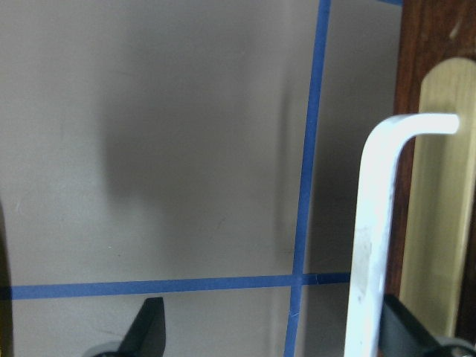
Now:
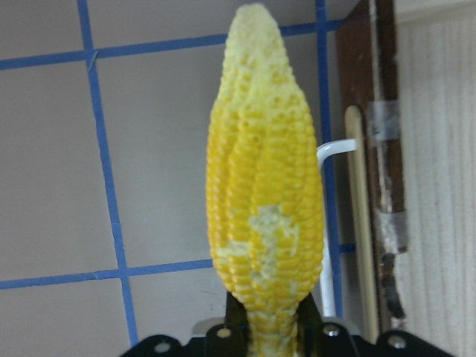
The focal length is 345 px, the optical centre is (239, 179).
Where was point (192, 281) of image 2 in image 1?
[76, 316]
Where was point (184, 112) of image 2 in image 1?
[111, 48]
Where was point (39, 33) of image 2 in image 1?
out of view
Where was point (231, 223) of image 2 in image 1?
out of view
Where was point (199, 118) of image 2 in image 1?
[133, 64]
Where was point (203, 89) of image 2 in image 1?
[147, 21]
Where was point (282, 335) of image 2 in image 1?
out of view
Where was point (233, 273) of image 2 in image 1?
moved
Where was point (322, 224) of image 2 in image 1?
moved
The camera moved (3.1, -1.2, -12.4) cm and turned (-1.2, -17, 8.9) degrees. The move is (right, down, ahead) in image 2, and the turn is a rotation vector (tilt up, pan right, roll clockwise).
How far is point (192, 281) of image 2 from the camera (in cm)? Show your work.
Same point in image 1: (76, 316)
Lens distortion: small
Without the rotation = (76, 316) rotated by (1.2, 17, -8.9) degrees = (209, 311)
Shift in y = 311 - 281 = 30 px
Pixels from centre = 311 - 179 = 132 px
Depth = (focal length * move down - pixels from centre * move ahead) / shift = (345 * (-1.2) - 132 * (-12.4)) / 30 = (-414 - (-1636.8)) / 30 = 1222.8 / 30 = 40.8 cm
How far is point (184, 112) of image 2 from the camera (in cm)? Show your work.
Same point in image 1: (111, 48)
Lens distortion: small
Without the rotation = (111, 48) rotated by (1.2, 17, -8.9) degrees = (200, 61)
Shift in y = 61 - 112 = -51 px
Pixels from centre = 61 - 179 = -118 px
Depth = (focal length * move down - pixels from centre * move ahead) / shift = (345 * (-1.2) - (-118) * (-12.4)) / (-51) = (-414 - 1463.2) / (-51) = -1877.2 / (-51) = 36.8 cm
